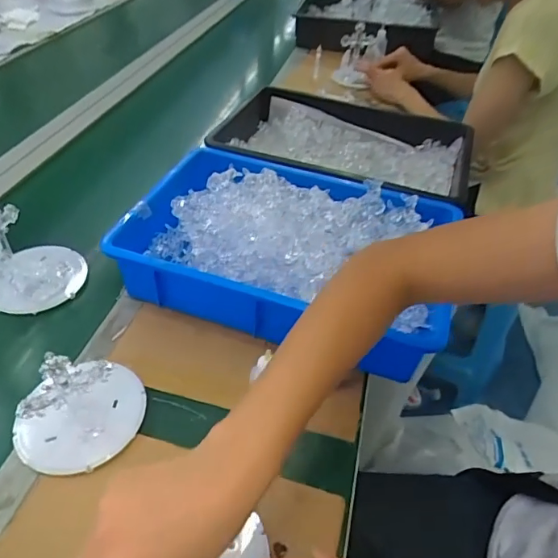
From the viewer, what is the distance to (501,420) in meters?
1.064

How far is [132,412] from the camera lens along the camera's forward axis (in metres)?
0.499

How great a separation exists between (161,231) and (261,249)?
157 millimetres

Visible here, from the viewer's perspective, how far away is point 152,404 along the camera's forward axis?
521 millimetres

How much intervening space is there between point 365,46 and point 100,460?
1.076 meters

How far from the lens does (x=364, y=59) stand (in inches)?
44.06

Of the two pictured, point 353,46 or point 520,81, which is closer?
point 520,81

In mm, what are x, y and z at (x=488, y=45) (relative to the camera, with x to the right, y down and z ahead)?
(697, -778, 1584)

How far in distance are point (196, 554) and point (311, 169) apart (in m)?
0.552

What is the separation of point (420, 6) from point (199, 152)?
3.300ft

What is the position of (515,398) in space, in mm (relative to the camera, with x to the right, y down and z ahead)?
(664, 336, 1334)

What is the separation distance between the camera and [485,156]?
96.6 centimetres

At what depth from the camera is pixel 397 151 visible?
34.47 inches

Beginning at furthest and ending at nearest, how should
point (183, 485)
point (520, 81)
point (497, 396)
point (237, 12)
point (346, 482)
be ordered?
point (237, 12) → point (497, 396) → point (520, 81) → point (346, 482) → point (183, 485)

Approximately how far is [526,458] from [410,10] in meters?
1.186

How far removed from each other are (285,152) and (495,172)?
1.515 ft

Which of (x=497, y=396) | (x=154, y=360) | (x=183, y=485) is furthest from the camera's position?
(x=497, y=396)

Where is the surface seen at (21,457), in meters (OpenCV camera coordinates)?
(-0.254, 0.176, 0.469)

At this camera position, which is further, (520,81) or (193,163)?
(520,81)

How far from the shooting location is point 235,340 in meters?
0.578

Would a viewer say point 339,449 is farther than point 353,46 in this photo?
No

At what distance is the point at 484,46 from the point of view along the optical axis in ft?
5.168

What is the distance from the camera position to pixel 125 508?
0.846 ft
